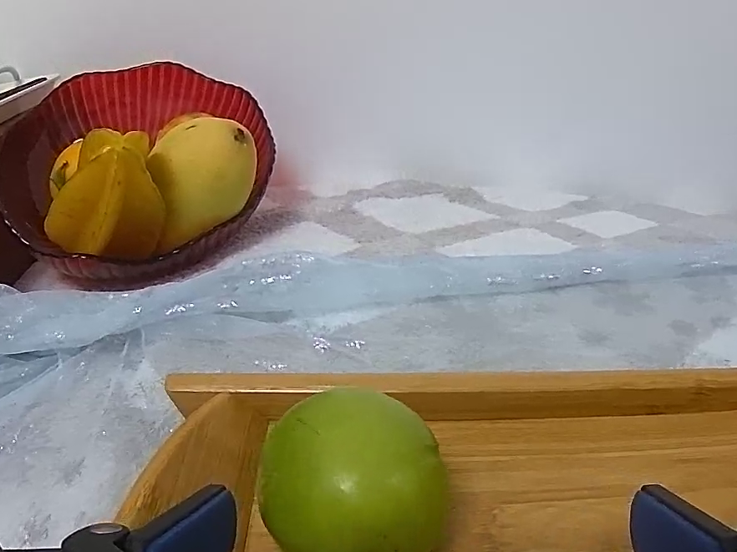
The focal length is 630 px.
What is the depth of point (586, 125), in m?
0.56
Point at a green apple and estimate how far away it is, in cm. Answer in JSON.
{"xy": [353, 485], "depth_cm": 16.2}
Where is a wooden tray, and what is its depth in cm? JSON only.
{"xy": [523, 389], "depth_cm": 25.0}
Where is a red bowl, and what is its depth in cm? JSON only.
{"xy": [23, 164], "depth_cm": 38.2}
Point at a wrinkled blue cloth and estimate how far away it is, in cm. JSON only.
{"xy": [23, 347], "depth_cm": 28.5}
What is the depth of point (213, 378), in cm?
24.4
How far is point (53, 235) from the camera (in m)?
0.35
